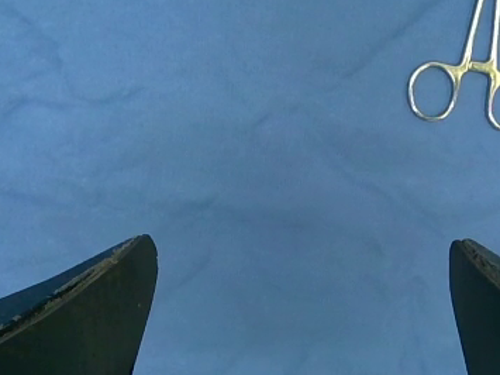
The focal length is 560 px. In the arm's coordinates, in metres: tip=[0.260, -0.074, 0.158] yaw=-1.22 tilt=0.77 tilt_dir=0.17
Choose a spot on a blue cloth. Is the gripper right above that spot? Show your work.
Blue cloth: at (158, 51)
Where the gripper would land: (271, 184)
Error right in the image ≈ -0.055 m
Error up in the image ≈ 0.066 m
Image right, in the arm's axes = (cos(yaw), sin(yaw)) = (cos(-1.22), sin(-1.22)) = (0.344, -0.939)
Image up, in the arm's axes = (-sin(yaw), cos(yaw)) = (0.939, 0.344)
Move = error right × image right + error up × image up = -0.055 × (0.344, -0.939) + 0.066 × (0.939, 0.344) = (0.043, 0.074) m
Target = tip + move = (0.260, -0.074) + (0.043, 0.074) = (0.303, 0.000) m
Distance to move = √(0.043² + 0.074²) = 0.086 m
Lined up (within 0.02 m)? 0.086 ≥ 0.02, so no
